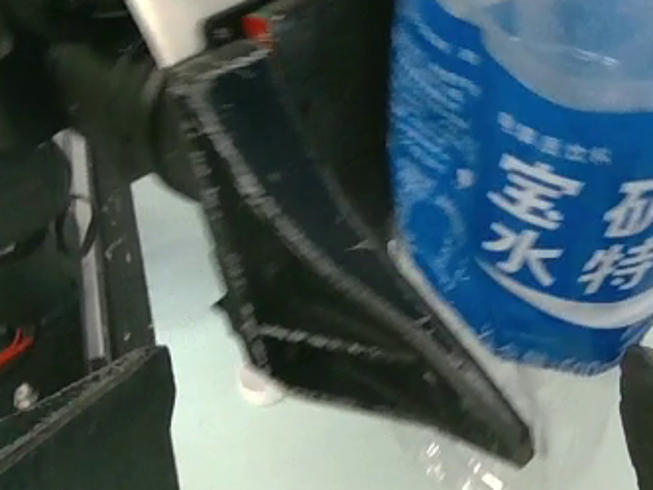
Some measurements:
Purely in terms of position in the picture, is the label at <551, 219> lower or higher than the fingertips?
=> Higher.
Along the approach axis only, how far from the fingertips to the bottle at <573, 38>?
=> Around 0.009 meters.
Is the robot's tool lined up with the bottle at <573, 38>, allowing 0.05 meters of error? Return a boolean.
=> False
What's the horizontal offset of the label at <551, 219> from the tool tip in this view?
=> 0.025 meters to the right.
